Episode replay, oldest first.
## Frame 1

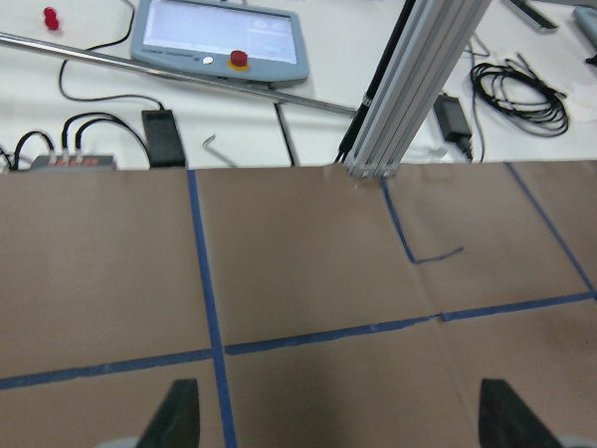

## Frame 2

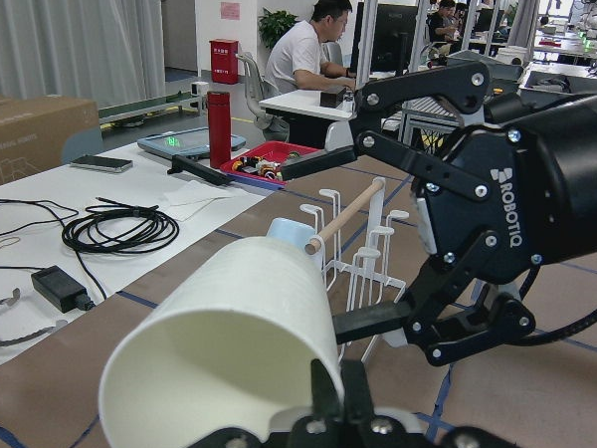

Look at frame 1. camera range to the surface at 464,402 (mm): 467
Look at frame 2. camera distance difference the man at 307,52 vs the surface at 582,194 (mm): 2393
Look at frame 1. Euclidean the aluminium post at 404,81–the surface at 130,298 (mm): 355
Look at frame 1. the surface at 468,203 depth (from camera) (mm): 570
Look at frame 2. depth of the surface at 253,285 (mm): 143
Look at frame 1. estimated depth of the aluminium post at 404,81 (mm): 480
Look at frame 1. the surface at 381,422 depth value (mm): 448
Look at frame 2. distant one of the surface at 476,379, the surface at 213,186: surface at 213,186
